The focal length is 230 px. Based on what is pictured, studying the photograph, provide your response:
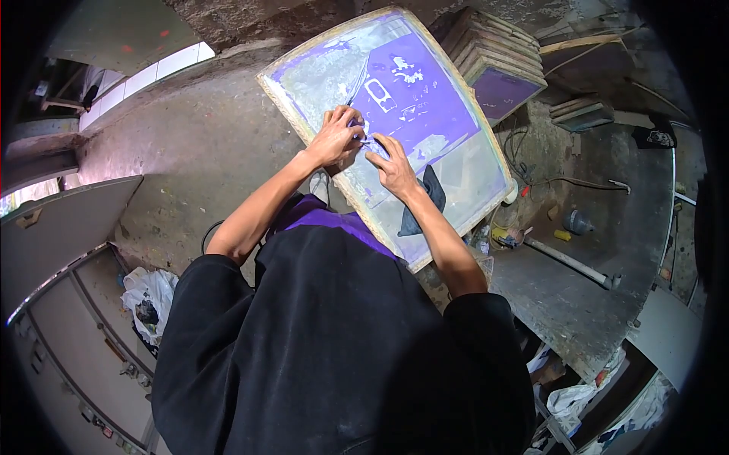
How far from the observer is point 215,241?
0.319 m

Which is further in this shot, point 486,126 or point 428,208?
point 486,126

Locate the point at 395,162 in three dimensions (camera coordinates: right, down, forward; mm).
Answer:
(82, -150, 471)

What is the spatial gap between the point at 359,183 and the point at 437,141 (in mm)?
224

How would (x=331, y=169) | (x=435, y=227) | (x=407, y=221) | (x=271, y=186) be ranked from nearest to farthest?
(x=271, y=186), (x=435, y=227), (x=331, y=169), (x=407, y=221)

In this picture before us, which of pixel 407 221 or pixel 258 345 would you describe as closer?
pixel 258 345

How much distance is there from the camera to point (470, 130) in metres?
0.528

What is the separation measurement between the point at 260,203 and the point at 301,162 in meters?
0.113

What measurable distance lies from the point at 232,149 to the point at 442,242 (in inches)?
47.92

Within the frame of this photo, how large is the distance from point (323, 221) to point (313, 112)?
9.58 inches

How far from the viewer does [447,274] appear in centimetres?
42.0

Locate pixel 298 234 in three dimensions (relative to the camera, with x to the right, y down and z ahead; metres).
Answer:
(-0.101, 0.000, 0.400)

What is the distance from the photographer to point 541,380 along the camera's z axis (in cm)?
185.4

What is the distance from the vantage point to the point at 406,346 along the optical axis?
0.216m

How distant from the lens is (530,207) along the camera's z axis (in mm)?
1726

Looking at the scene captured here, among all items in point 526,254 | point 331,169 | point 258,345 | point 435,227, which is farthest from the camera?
point 526,254

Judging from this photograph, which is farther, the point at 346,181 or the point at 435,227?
the point at 346,181

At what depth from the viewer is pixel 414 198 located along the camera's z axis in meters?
0.493

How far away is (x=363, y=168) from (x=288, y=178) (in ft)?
0.627

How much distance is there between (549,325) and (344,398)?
1.310 metres

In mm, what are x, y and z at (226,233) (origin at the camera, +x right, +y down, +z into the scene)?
(-201, 0, 324)

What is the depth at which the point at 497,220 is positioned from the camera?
1.695 meters

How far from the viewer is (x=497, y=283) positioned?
4.454ft
